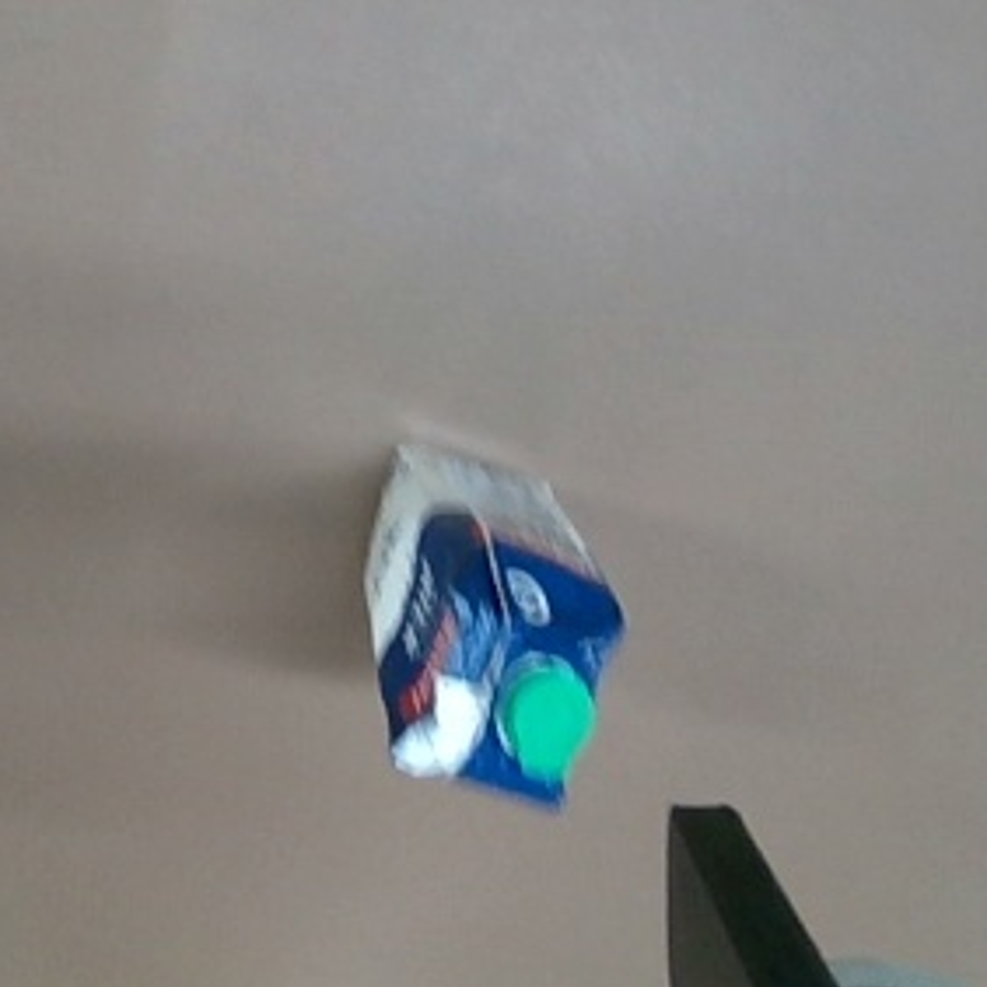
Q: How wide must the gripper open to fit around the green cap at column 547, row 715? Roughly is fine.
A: 3 cm.
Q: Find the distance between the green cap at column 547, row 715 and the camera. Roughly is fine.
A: 45 cm.
